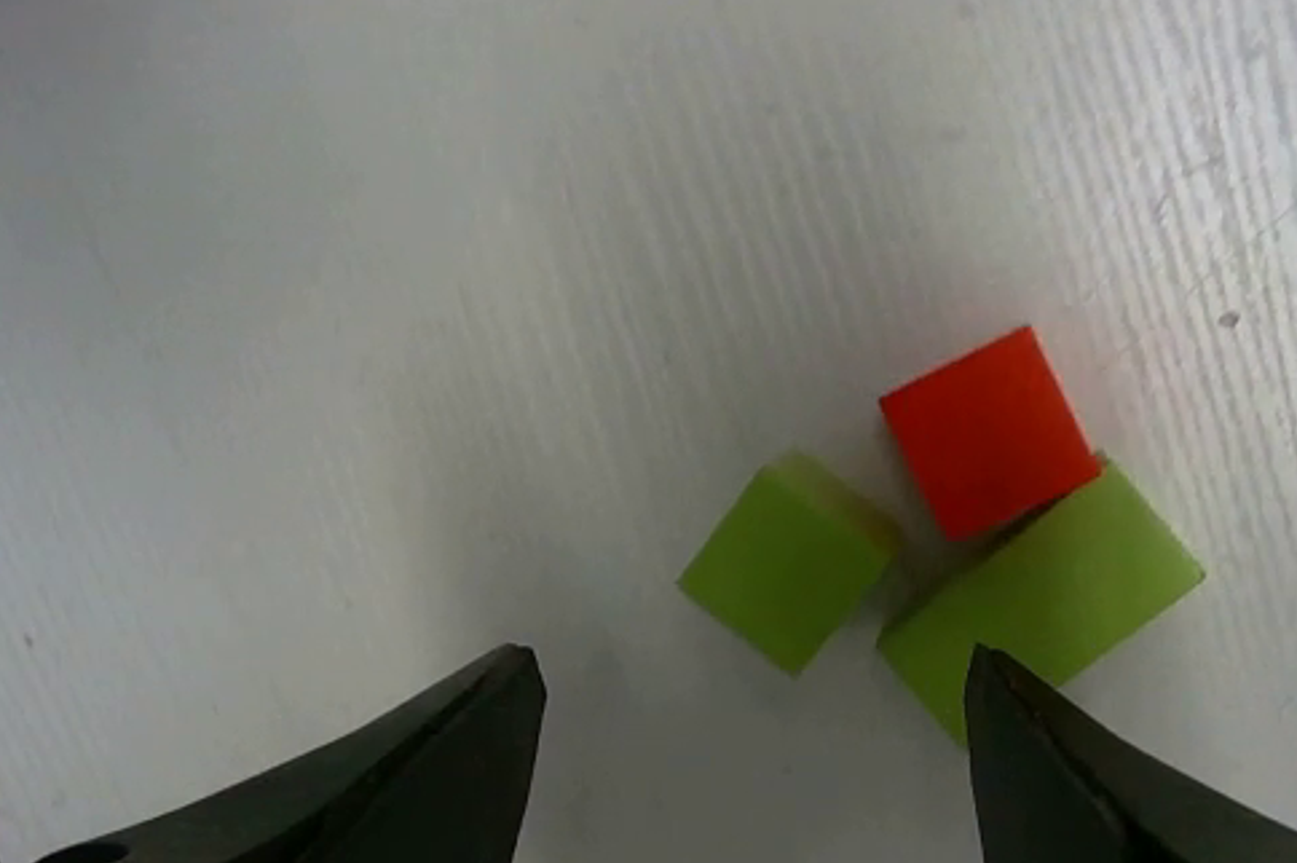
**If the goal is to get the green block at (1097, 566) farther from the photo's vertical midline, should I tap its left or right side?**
left

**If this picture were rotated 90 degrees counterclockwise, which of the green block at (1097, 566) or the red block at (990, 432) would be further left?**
the red block

